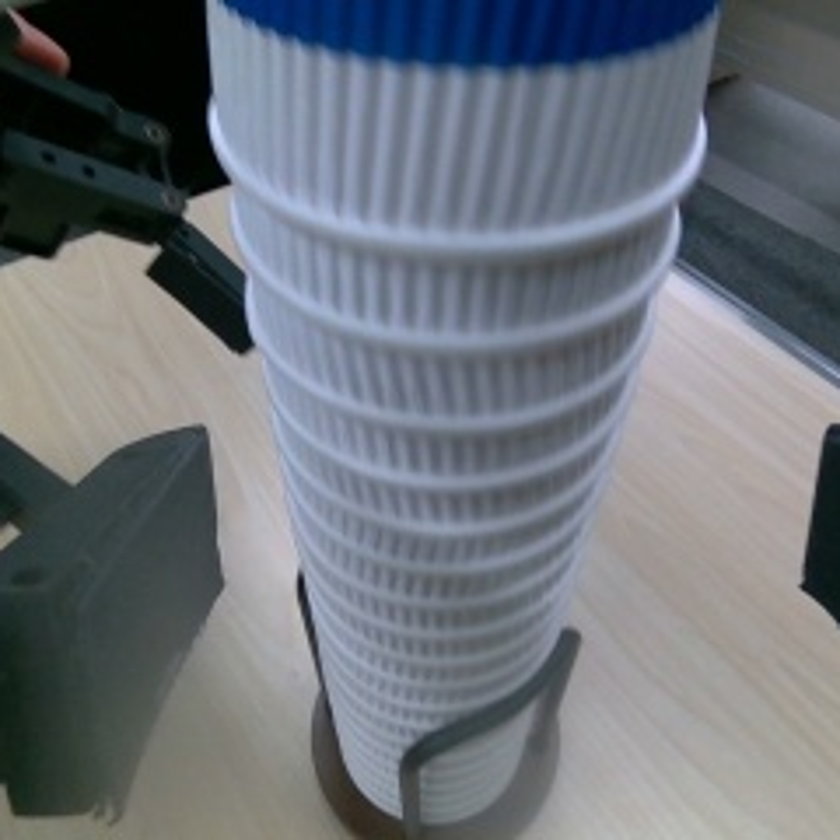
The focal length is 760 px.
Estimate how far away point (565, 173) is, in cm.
9.5
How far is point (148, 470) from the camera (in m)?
0.080
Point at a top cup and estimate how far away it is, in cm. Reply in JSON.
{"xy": [425, 113], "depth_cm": 8.9}
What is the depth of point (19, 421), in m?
0.452
